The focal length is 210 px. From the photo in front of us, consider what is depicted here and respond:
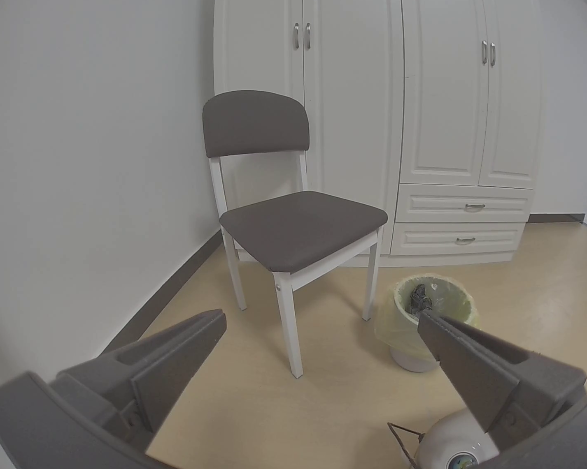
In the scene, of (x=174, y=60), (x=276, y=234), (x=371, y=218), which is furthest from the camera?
(x=174, y=60)

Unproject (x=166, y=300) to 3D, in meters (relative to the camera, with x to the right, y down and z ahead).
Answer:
(-0.581, 0.307, 0.898)

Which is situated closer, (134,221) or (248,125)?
(248,125)

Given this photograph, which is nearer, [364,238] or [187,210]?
[364,238]

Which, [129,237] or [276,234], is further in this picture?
[129,237]

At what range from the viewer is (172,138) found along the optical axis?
2.854ft

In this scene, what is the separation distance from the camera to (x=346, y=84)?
0.682 metres

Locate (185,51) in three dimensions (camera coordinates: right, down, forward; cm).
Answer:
(-57.9, -88.7, 78.6)

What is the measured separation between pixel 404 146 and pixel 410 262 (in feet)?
1.906

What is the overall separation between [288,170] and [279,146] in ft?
0.655

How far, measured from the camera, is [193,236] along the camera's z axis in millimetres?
1106

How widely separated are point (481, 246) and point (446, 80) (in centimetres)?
83.9

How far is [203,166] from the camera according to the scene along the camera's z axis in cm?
113.2

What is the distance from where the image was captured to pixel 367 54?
1.994 feet

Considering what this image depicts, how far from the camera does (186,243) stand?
3.469 ft

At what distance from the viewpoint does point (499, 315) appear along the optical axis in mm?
614

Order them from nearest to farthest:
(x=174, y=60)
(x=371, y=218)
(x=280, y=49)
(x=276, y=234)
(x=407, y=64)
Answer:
(x=276, y=234)
(x=371, y=218)
(x=407, y=64)
(x=280, y=49)
(x=174, y=60)

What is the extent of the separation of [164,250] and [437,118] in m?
1.306

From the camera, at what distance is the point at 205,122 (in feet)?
1.793

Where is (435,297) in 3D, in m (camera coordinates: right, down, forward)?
(0.440, 0.212, 0.576)

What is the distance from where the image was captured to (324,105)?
73.6 centimetres

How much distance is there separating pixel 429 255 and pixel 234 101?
1.086m

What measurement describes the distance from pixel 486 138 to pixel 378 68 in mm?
567
